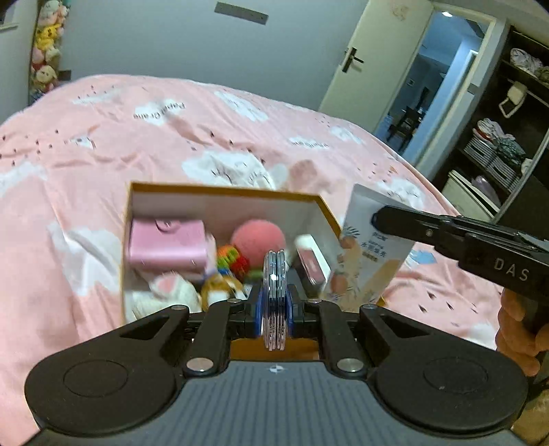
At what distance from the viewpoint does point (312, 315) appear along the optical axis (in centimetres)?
10.2

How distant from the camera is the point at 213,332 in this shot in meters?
0.08

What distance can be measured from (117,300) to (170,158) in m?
0.32

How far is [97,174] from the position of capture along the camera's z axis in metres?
0.38

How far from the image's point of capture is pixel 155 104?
68.3cm

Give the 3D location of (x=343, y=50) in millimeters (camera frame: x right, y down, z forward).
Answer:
(612, -1610, 1847)

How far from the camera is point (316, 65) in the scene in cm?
191.4

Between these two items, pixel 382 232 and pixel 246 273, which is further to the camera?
pixel 246 273

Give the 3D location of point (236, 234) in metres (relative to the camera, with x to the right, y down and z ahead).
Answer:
(-0.058, 0.007, 0.381)

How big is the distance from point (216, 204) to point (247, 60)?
6.308 ft

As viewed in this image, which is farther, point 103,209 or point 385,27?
point 385,27

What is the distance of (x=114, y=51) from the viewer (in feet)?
4.24

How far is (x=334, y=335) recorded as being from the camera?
0.08 meters

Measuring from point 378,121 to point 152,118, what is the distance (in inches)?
98.23

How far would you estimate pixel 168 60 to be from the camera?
5.018 feet

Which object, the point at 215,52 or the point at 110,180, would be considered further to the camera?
the point at 215,52

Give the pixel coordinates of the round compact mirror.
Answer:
(275, 274)

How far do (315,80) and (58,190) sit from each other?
7.381ft

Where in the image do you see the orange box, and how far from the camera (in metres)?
(224, 194), 0.357 metres
